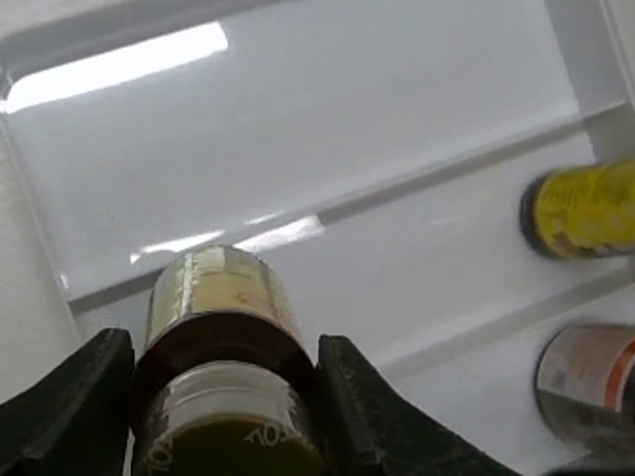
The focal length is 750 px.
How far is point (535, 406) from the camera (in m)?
0.361
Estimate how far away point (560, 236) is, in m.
0.330
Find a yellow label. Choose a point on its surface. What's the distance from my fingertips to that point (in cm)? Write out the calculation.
Where the fingertips would meet: pixel (224, 350), depth: about 14.9 cm
Yellow label: pixel (620, 207), depth: about 28.8 cm
Forward = object depth - fingertip depth = 28.8 - 14.9 = 13.9 cm
Right of the fingertips: about 14.9 cm
Down from the fingertips: about -4.0 cm
Distance = sqrt(forward^2 + right^2 + down^2) = sqrt(13.9^2 + 14.9^2 + (-4.0)^2) = 20.8 cm
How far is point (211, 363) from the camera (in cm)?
11.7
